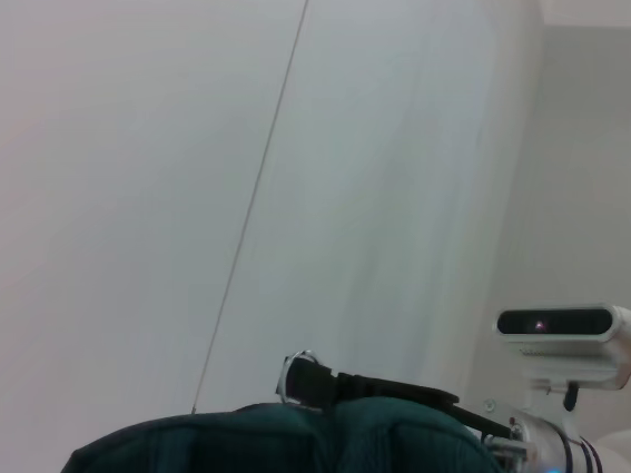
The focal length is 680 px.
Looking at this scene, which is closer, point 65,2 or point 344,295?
point 65,2

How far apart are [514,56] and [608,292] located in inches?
22.03

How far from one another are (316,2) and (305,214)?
0.241 metres

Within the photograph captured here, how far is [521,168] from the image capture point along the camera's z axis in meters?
1.641

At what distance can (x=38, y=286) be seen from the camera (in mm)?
505

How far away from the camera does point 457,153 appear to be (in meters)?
1.259

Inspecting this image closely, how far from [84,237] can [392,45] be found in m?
0.576

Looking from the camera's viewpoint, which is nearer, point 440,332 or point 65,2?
point 65,2

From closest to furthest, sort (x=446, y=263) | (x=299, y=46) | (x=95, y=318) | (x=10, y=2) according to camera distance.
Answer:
(x=10, y=2), (x=95, y=318), (x=299, y=46), (x=446, y=263)

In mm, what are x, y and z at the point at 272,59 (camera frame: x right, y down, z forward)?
(-45, -185, 713)

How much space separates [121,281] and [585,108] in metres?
1.358

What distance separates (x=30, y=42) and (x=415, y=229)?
0.768m

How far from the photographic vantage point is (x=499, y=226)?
158.9 cm

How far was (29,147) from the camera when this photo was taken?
1.578 feet

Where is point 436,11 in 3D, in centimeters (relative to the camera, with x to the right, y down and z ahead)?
(19.0, -35.2, 107.0)

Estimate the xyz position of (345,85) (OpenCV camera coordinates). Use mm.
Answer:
(38, -191, 857)

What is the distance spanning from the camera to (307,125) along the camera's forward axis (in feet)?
2.599

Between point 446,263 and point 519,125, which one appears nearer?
point 446,263

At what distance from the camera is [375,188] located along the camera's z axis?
3.209ft

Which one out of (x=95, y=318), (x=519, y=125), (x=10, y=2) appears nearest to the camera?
(x=10, y=2)

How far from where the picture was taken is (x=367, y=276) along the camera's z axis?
1.002 meters

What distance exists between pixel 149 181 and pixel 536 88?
1.315 m

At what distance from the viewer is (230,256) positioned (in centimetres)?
70.1
